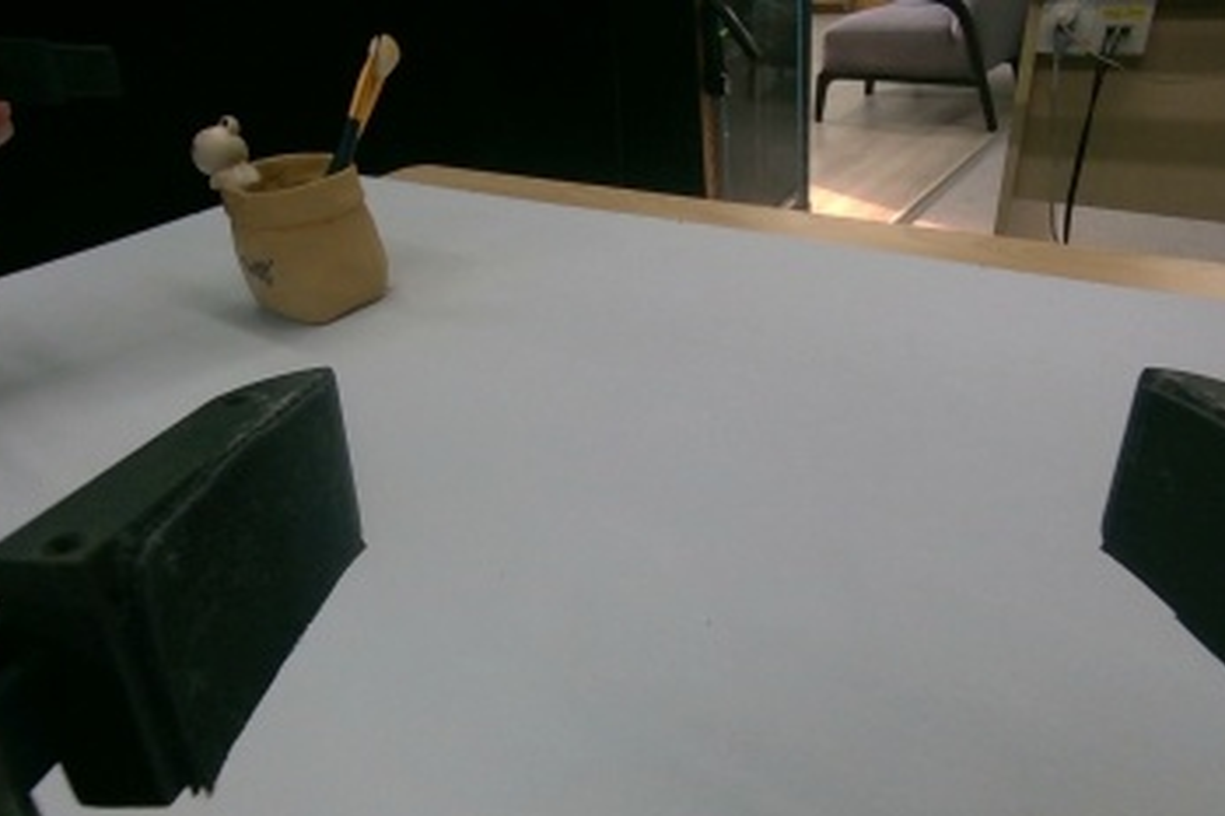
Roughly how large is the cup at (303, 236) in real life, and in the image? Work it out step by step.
True size ≈ 7.5 cm
Edge pixels: (238, 261), (369, 213)
Apparent size = √((369 - 238)² + (261 - 213)²) = 140 px
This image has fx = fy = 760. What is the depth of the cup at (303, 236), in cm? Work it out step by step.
Depth = focal length × true size / apparent size = 760 × 7.5 / 140 = 40.7 cm
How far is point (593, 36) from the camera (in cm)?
145.9
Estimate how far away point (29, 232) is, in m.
1.049
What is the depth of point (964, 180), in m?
2.679
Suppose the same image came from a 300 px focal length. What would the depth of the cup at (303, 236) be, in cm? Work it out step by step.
Depth = focal length × true size / apparent size = 300 × 7.5 / 140 = 16.1 cm
